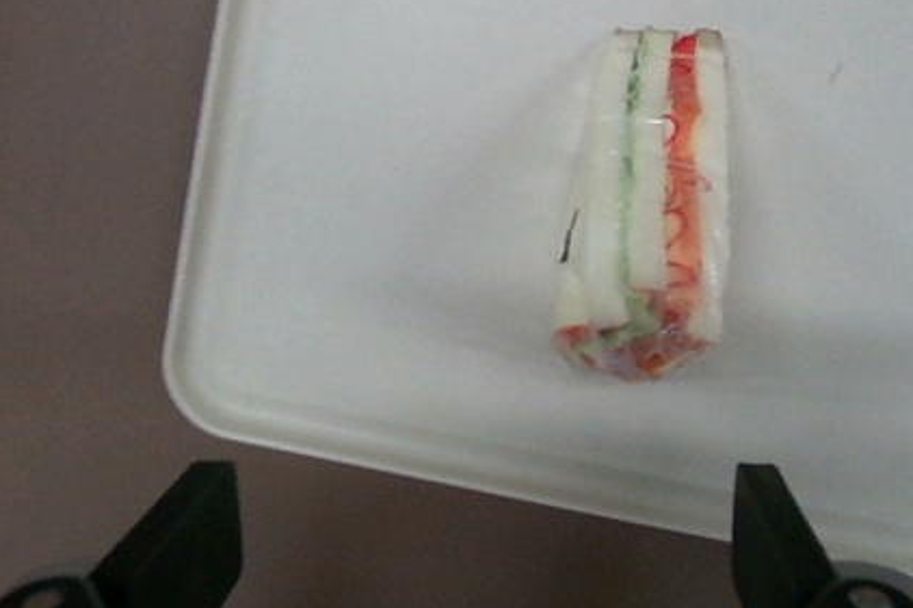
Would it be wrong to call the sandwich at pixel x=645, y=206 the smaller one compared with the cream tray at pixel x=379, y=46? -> No.
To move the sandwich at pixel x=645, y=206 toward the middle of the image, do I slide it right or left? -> Left.
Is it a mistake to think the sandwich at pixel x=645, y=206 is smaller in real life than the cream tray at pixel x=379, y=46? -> No.
